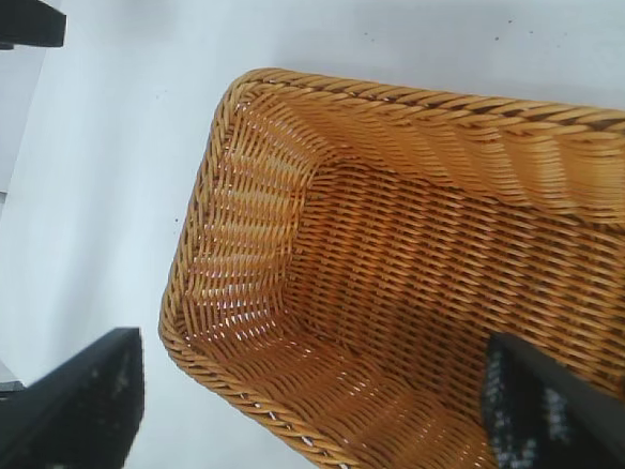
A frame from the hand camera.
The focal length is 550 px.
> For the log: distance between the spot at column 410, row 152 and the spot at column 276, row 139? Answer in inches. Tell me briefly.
Straight line: 3.5 inches.
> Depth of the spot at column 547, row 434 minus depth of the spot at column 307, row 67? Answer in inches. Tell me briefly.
Looks like -12.1 inches.
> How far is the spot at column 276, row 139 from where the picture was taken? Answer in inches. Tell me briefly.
Approximately 13.7 inches.
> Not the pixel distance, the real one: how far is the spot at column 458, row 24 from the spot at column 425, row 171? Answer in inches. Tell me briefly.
~3.8 inches
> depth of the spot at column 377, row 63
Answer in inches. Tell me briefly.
Roughly 14.4 inches.
